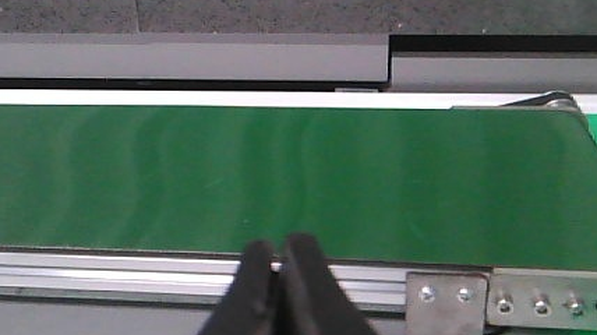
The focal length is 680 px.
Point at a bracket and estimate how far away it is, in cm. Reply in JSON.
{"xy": [444, 300], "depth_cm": 29.0}
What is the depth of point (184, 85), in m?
0.627
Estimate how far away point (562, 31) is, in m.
0.549
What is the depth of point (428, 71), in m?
0.589
